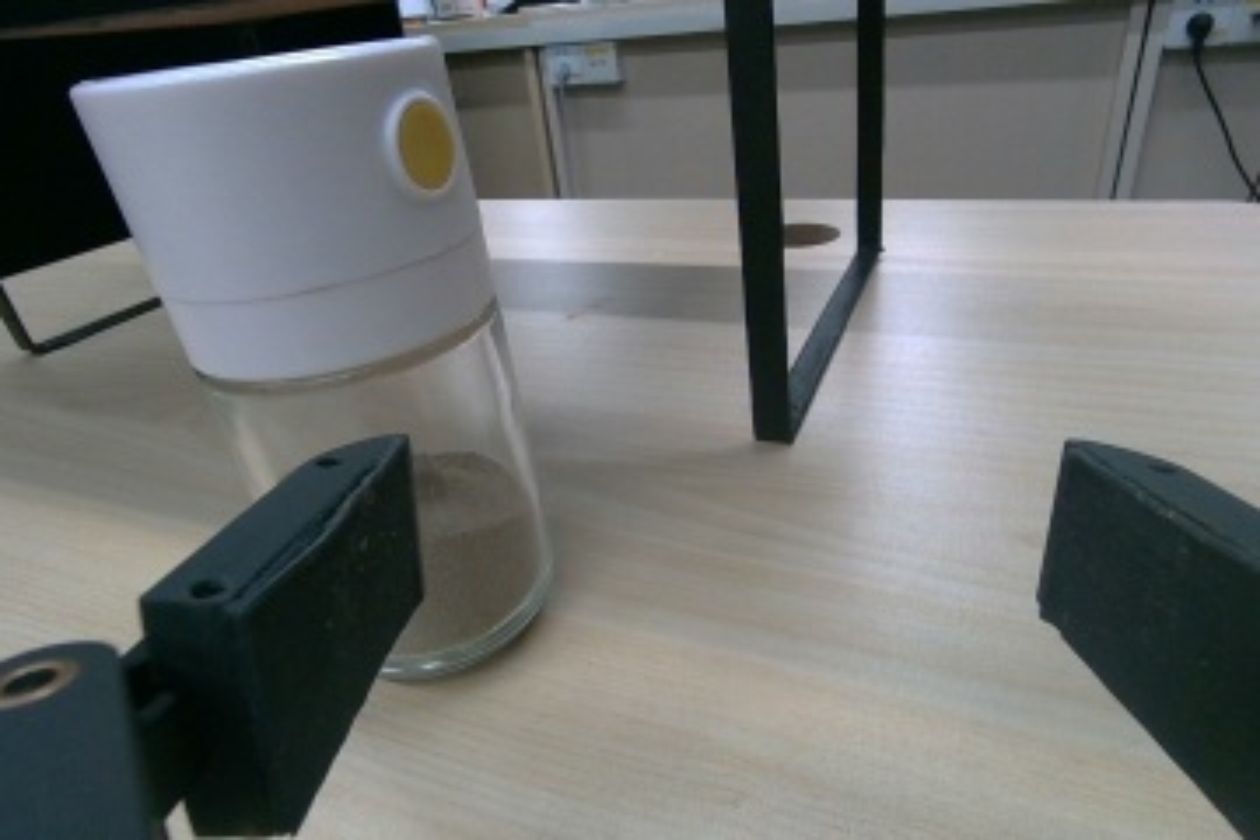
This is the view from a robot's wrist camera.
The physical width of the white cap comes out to 72 mm.
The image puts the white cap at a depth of 169 mm.
